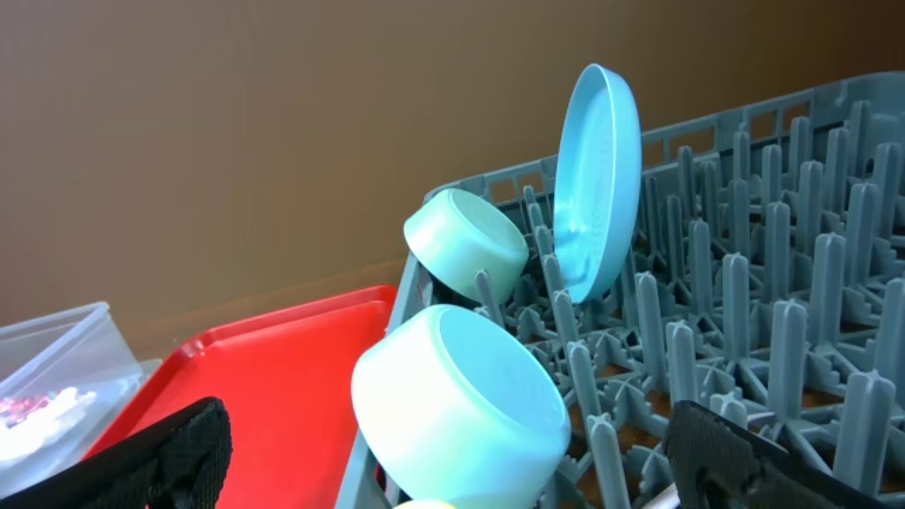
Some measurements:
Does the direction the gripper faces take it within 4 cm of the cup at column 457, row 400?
No.
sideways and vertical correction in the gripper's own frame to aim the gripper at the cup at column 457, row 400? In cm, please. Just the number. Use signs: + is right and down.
(0.4, 6.9)
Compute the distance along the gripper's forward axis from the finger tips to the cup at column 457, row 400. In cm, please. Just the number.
8.1
